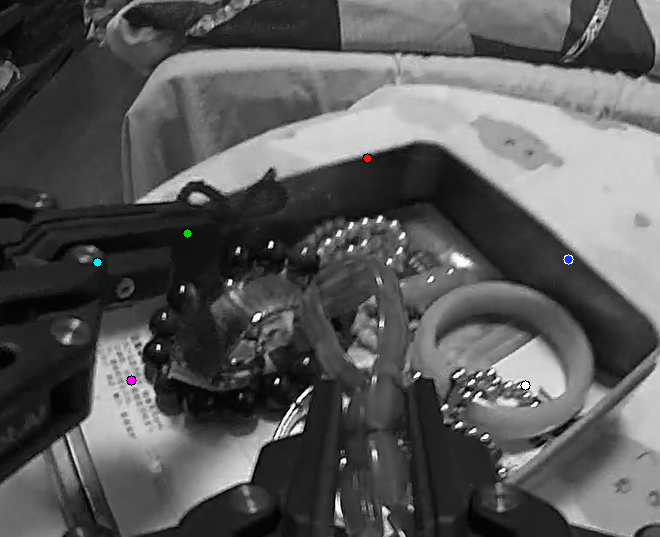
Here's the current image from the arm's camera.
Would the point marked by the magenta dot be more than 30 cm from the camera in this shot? no
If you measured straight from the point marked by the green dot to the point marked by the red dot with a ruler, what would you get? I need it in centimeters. approximately 12.0 cm
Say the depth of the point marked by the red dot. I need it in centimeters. approximately 23.7 cm
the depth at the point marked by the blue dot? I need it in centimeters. approximately 20.0 cm
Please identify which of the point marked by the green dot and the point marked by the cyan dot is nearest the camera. the point marked by the cyan dot
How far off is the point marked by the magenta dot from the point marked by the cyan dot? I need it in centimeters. approximately 10.3 cm
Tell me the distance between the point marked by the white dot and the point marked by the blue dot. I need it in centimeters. approximately 5.4 cm
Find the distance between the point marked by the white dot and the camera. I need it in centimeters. approximately 20.1 cm
